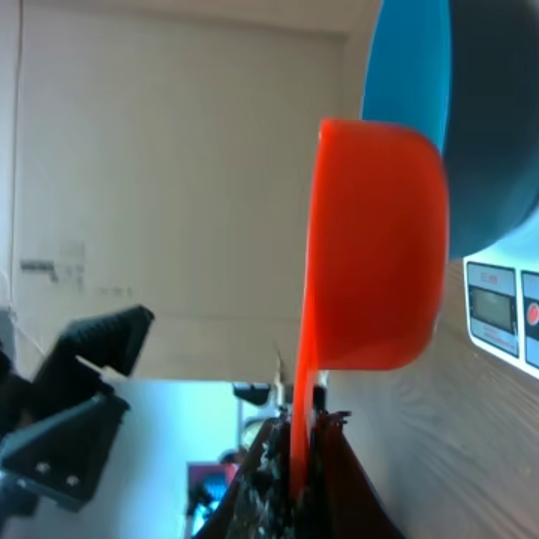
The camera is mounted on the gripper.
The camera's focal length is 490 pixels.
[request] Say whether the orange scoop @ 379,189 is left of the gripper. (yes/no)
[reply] no
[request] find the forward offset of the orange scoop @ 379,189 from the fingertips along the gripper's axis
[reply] 2.5cm
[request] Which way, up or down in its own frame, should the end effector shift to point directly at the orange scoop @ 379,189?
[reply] up
